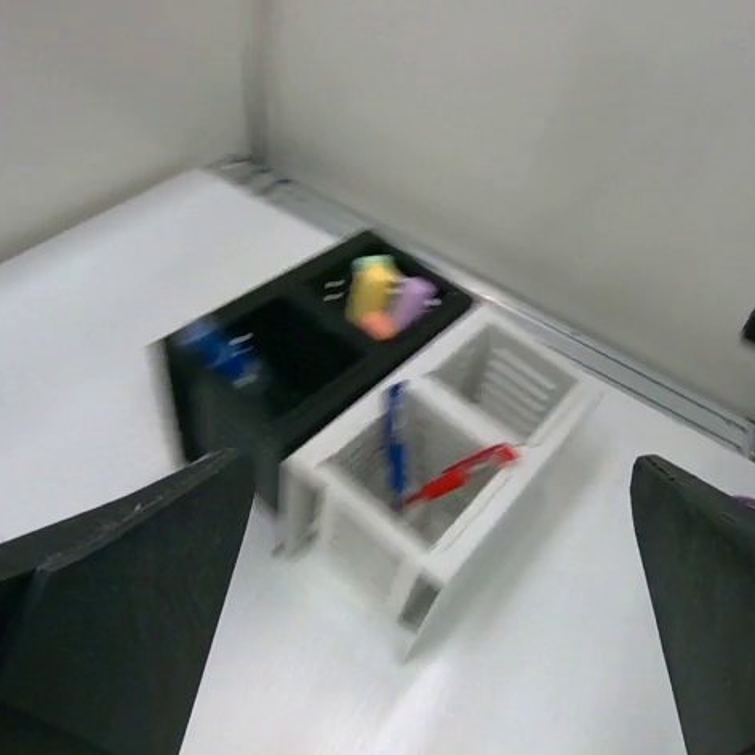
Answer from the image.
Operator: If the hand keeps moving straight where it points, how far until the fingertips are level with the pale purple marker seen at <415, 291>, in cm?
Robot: 25.7
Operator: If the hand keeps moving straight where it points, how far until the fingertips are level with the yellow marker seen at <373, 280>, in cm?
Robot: 24.9
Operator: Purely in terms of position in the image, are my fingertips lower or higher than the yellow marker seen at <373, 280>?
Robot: lower
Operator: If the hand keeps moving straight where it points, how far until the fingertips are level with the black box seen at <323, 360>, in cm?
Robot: 20.2
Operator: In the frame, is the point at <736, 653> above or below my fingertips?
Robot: below
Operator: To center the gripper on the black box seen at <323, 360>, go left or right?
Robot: left
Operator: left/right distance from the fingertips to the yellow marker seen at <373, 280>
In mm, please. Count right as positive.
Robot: -55
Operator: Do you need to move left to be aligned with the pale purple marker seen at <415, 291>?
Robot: yes
